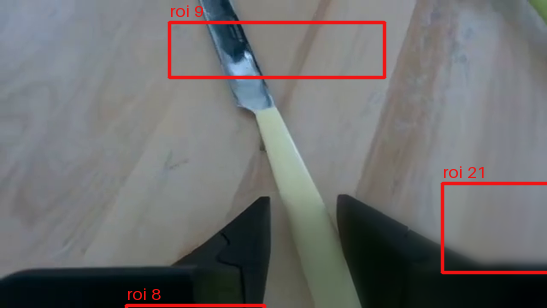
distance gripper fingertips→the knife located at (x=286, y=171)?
1.7 centimetres
